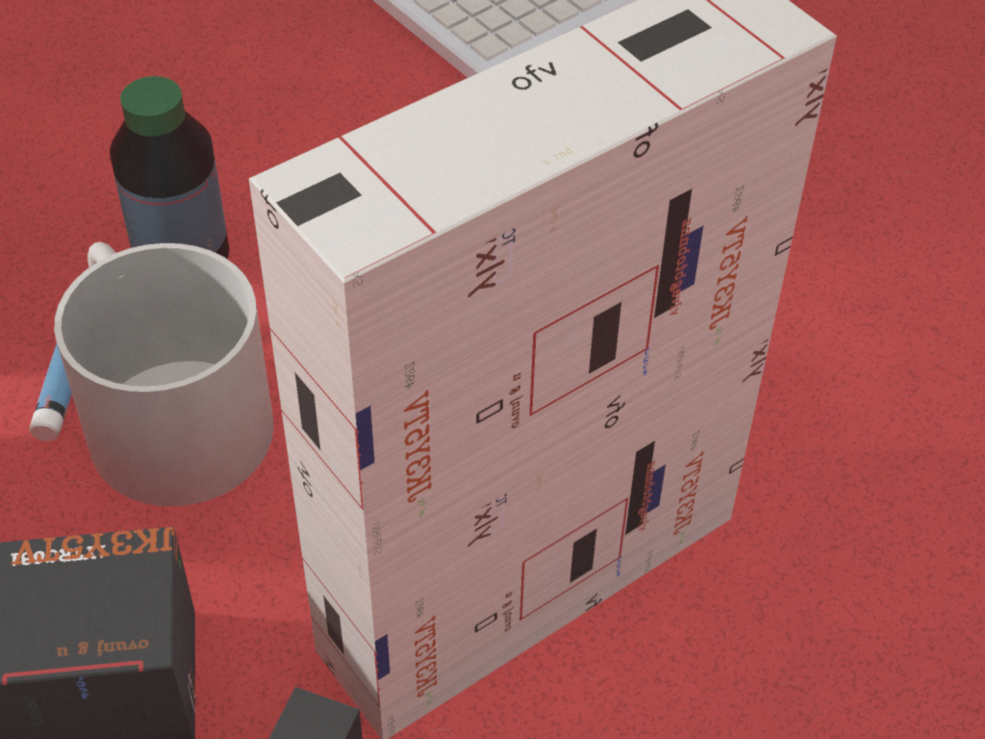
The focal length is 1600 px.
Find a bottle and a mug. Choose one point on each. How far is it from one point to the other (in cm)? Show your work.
Bottle: at (166, 170), depth ≈ 79.5 cm
Mug: at (164, 342), depth ≈ 80.2 cm
Gap in the image plane ≈ 8.5 cm
Depth gap = 80.2 − 79.5 = 0.7 cm
Total distance = √(gap in the image plane² + depth gap²) = √(8.5² + 0.7²) = 8.5 cm
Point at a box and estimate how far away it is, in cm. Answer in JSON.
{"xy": [531, 332], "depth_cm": 54.6}
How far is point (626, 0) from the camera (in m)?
1.00
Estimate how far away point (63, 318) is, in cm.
72.8
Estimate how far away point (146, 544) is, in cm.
66.6
